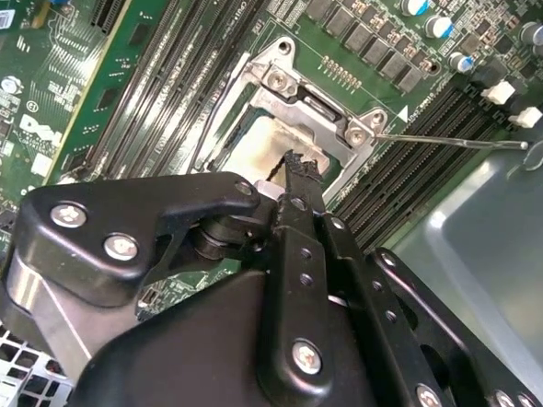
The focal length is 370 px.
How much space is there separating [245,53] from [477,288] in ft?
0.48

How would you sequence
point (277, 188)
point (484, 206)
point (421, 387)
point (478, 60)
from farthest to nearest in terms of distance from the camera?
point (484, 206), point (478, 60), point (277, 188), point (421, 387)

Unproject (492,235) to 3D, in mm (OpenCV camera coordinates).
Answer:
(104, 15, 171)

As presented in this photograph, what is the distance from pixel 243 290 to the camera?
0.08 metres

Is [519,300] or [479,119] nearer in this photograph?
[519,300]

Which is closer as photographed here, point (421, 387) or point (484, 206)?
point (421, 387)

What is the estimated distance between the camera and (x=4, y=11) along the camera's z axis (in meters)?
0.12

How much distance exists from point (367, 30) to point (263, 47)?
1.74 inches

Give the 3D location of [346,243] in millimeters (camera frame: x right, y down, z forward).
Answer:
(24, 13, 120)

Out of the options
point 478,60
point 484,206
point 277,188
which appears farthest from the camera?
point 484,206

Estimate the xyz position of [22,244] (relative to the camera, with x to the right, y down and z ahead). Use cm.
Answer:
(-4.5, 0.7, 6.5)

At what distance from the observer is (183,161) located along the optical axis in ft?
0.60

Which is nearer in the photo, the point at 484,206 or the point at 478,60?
the point at 478,60

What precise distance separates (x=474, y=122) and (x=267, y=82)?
102mm

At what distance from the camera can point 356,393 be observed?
69 mm

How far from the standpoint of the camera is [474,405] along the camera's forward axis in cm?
8.1

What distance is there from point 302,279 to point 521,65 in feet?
0.52

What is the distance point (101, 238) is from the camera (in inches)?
2.69

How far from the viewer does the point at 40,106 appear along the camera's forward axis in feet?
0.55

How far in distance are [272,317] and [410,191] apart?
151mm

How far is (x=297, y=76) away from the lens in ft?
0.53

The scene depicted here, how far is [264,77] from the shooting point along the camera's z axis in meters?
0.16

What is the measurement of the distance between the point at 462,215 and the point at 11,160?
0.766ft
